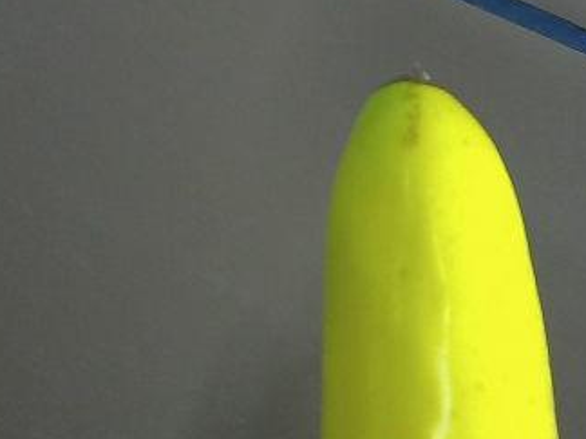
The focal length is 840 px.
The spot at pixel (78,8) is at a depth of thirty-nine centimetres.
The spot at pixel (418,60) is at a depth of thirty-five centimetres.
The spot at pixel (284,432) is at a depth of thirty-six centimetres.
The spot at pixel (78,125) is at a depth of thirty-nine centimetres.
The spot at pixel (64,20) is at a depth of thirty-nine centimetres.
